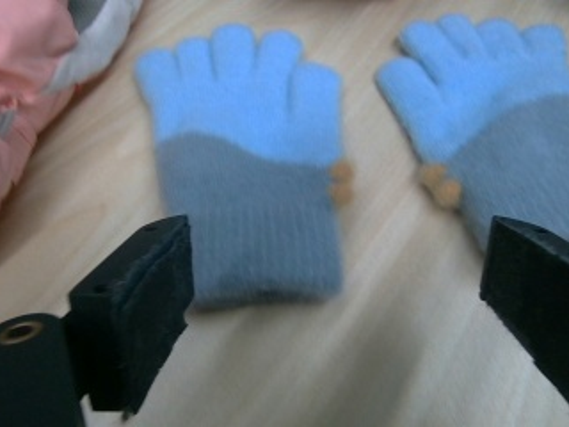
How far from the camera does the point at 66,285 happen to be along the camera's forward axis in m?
0.134

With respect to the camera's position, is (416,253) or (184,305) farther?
(416,253)

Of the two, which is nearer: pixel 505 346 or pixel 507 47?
pixel 505 346

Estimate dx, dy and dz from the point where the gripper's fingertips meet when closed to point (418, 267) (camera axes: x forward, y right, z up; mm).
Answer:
(20, 32, -12)

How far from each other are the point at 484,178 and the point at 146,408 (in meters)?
0.133

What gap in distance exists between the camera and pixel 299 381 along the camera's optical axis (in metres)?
0.118

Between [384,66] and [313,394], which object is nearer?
[313,394]

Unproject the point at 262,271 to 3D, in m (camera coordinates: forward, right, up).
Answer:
(0.116, -0.006, -0.017)

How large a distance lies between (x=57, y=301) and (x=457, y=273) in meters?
0.136

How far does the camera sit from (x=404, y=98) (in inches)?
6.44

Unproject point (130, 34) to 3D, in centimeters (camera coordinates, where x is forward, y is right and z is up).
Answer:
(19.5, -7.6, 8.9)

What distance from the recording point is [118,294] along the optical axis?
0.062 metres

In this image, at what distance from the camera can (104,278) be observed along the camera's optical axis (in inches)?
2.57

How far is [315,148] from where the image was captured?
0.144 meters

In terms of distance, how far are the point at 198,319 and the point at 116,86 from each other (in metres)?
0.115

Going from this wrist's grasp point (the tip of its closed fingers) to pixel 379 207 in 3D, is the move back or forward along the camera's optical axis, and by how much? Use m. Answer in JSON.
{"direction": "forward", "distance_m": 0.032}

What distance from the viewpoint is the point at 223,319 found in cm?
12.7

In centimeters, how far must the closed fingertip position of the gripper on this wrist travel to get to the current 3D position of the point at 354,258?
2.6

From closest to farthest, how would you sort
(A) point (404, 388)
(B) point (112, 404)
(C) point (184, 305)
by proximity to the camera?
(B) point (112, 404) → (C) point (184, 305) → (A) point (404, 388)

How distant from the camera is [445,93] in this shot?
0.161 m

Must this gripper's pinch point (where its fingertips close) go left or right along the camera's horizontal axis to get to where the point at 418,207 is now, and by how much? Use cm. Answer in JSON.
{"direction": "right", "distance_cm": 3.6}

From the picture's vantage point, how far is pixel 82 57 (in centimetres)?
15.9

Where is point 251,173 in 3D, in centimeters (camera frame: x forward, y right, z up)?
(13.7, -1.1, 1.4)

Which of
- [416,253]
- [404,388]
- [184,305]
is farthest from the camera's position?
[416,253]

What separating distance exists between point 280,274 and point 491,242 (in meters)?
0.058

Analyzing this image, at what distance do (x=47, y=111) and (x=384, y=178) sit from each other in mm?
131

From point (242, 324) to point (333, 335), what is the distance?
1.17 inches
